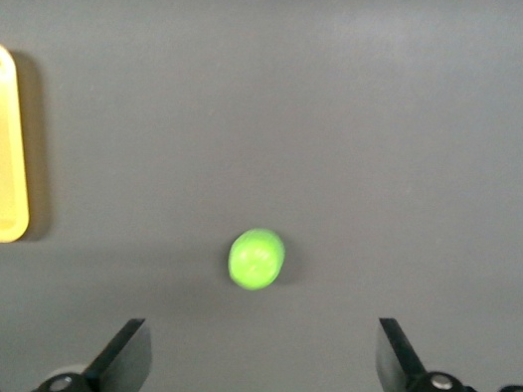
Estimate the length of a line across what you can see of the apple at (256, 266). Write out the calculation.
True span ≈ 8.4 cm
Edge pixels: (256, 229), (256, 290)
Span in pixels = 290 - 229 = 61 px
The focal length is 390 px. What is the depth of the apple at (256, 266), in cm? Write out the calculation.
Depth = focal length × true span / span in pixels = 390 × 8.4 / 61 = 53.7 cm
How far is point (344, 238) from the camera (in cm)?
54.9
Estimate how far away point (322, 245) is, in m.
0.552
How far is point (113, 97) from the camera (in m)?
0.522
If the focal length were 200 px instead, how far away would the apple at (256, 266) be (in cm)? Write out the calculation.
Depth = focal length × true span / span in pixels = 200 × 8.4 / 61 = 27.5 cm
